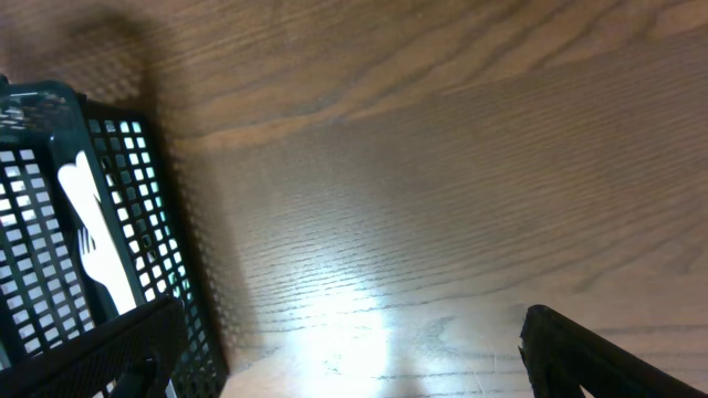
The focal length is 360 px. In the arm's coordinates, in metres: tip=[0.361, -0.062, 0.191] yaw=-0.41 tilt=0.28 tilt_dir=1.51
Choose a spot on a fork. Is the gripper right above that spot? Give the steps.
Fork: at (106, 272)
Where the gripper would land: (376, 200)
Gap right in the picture ≈ -0.245 m
Gap up in the picture ≈ -0.072 m
Picture right, in the arm's axes = (cos(yaw), sin(yaw)) = (cos(-0.41), sin(-0.41)) = (0.917, -0.399)
Picture up, in the arm's axes = (-sin(yaw), cos(yaw)) = (0.399, 0.917)
Move = gap right × picture right + gap up × picture up = -0.245 × (0.917, -0.399) + (-0.072) × (0.399, 0.917) = (-0.253, 0.032) m
New position = tip + move = (0.361, -0.062) + (-0.253, 0.032) = (0.108, -0.030) m
Length of the move = √((-0.253)² + 0.032²) = 0.255 m
Lined up (within 0.02 m)? 0.255 ≥ 0.02, so no
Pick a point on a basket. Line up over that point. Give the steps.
Basket: at (55, 125)
Where the gripper would land: (376, 200)
Gap right in the picture ≈ -0.265 m
Gap up in the picture ≈ 0.059 m
Picture right, in the arm's axes = (cos(yaw), sin(yaw)) = (cos(-0.41), sin(-0.41)) = (0.917, -0.399)
Picture up, in the arm's axes = (-sin(yaw), cos(yaw)) = (0.399, 0.917)
Move = gap right × picture right + gap up × picture up = -0.265 × (0.917, -0.399) + 0.059 × (0.399, 0.917) = (-0.219, 0.160) m
New position = tip + move = (0.361, -0.062) + (-0.219, 0.160) = (0.142, 0.098) m
Length of the move = √((-0.219)² + 0.160²) = 0.271 m
Lined up to begin with (within 0.02 m)? 0.271 ≥ 0.02, so no
